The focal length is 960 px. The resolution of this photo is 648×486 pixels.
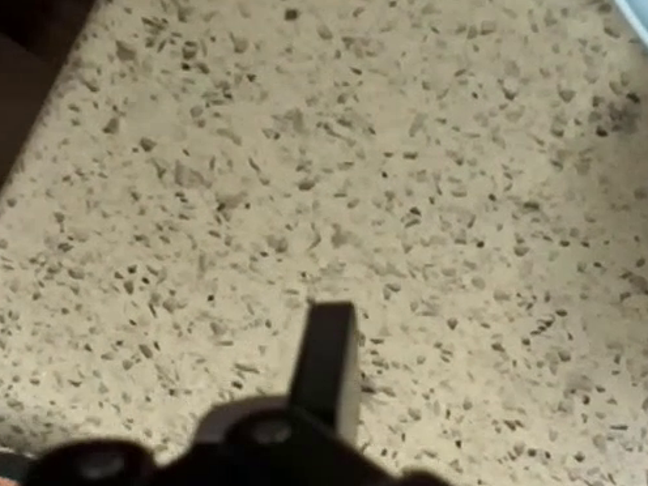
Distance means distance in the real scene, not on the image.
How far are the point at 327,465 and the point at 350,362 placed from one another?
3.1cm

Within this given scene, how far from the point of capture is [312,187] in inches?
10.65

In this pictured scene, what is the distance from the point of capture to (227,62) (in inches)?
10.57

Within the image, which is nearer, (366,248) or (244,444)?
(244,444)

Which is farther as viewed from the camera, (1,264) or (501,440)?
(1,264)

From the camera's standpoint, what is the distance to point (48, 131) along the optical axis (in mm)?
287

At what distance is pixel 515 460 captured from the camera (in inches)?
10.80

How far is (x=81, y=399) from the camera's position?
0.30m

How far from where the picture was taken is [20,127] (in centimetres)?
90.6

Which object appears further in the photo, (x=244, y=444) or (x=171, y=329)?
(x=171, y=329)

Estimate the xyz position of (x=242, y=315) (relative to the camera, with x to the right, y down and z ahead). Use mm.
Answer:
(-23, 21, 284)

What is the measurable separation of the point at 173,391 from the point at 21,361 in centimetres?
4.8

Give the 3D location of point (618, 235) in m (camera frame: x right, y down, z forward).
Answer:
(0.080, -0.002, 0.253)

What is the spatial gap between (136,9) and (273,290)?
0.09 meters

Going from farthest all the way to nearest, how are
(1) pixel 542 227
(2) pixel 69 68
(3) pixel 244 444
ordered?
1. (2) pixel 69 68
2. (1) pixel 542 227
3. (3) pixel 244 444

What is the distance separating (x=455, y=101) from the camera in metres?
0.26

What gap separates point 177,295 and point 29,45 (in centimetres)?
97.0

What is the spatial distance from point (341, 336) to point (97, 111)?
0.16 metres

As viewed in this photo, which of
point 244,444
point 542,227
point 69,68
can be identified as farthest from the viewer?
point 69,68

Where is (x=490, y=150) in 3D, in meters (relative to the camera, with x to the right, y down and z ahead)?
(0.045, -0.025, 0.256)

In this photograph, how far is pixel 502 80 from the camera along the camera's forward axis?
0.25m

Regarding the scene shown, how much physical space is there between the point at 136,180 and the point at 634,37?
0.14 metres

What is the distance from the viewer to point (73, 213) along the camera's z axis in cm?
29.0
